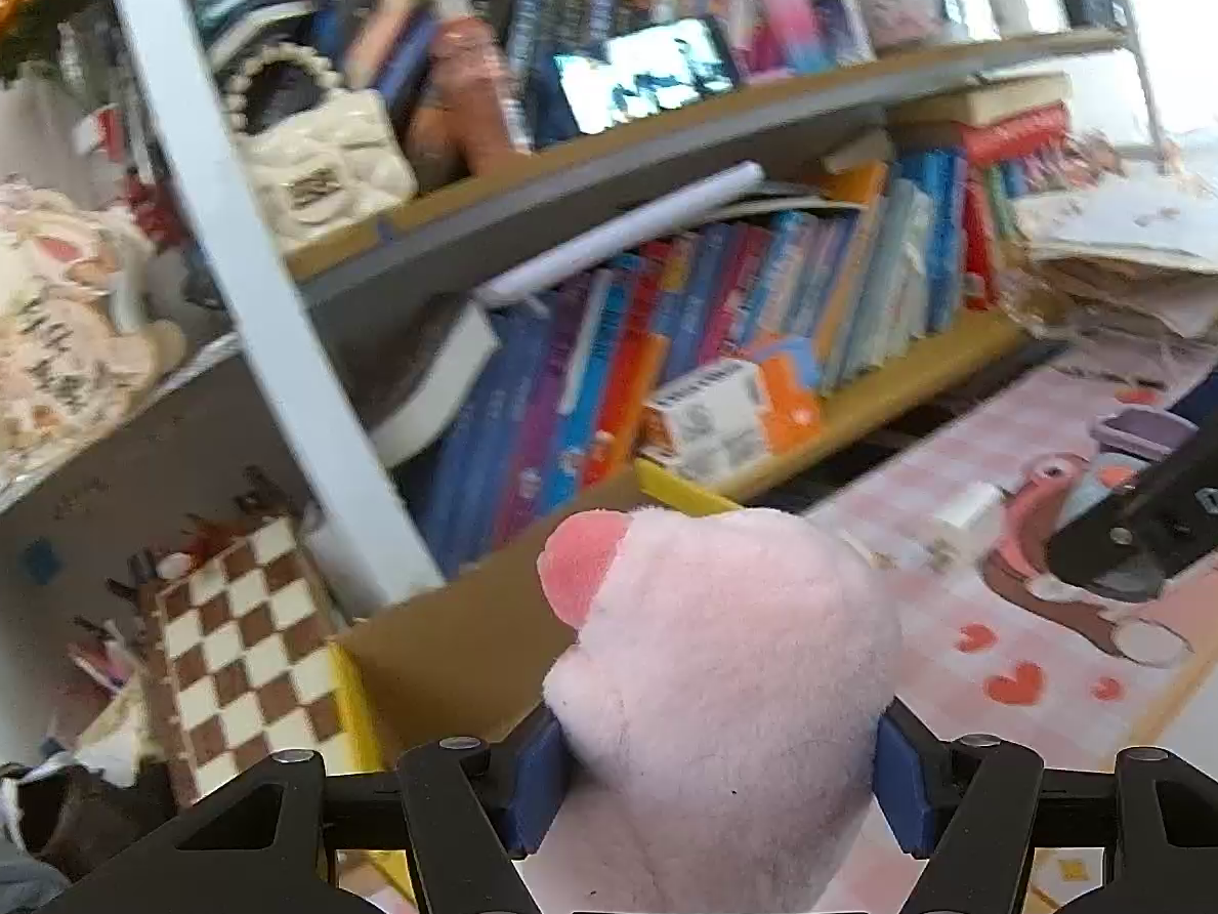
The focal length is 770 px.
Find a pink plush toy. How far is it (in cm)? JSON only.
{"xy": [723, 695], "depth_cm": 12.2}
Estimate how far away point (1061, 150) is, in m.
0.780
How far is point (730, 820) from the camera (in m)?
0.120
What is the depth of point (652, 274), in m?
0.593
